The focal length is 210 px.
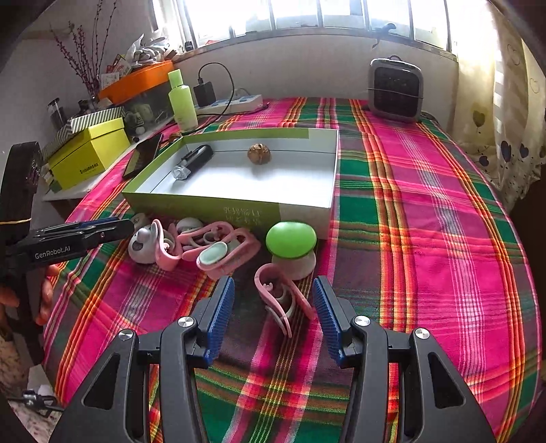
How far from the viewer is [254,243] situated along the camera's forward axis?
0.157 m

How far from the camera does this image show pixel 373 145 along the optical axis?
0.264 meters

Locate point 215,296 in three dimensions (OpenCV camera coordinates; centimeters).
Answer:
(-2.7, 3.3, 9.7)

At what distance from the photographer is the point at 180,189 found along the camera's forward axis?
0.252 meters

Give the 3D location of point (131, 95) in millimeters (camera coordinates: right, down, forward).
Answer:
(-433, -413, 442)

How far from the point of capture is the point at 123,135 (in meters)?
0.454

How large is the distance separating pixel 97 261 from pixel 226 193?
186 millimetres

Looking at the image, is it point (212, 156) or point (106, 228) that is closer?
point (106, 228)

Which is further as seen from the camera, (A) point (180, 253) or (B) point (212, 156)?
(B) point (212, 156)

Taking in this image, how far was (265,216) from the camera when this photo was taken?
16.4 cm

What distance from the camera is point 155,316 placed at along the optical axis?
0.141 metres

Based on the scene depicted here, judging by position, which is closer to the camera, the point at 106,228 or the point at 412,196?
the point at 106,228

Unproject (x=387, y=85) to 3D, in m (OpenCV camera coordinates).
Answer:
(0.227, -0.281, 0.292)

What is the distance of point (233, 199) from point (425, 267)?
0.165 meters

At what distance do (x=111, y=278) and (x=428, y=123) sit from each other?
2.082ft

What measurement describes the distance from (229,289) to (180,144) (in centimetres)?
28.1

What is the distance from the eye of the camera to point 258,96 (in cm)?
45.7

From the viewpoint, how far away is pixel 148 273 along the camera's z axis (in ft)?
0.559

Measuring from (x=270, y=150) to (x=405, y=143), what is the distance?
0.222 m

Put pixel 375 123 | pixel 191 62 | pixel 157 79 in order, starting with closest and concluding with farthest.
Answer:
pixel 375 123
pixel 157 79
pixel 191 62

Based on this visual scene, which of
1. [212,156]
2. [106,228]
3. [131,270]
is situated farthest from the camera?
[212,156]

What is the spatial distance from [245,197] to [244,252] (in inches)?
3.14

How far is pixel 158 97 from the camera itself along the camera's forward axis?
527 mm
